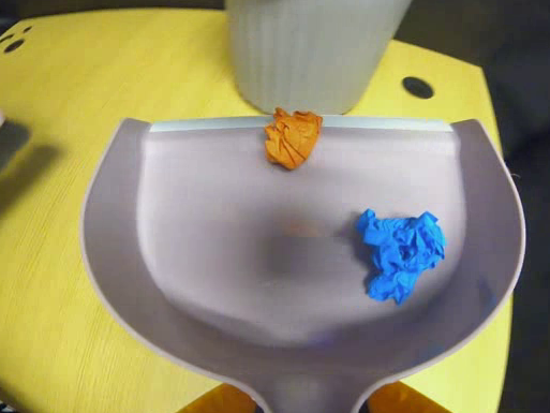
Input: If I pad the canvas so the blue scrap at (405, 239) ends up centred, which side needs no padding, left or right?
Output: left
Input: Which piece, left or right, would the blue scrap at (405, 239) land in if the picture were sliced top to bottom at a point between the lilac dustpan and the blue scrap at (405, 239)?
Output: right
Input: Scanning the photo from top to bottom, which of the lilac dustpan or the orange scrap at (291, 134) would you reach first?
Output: the orange scrap
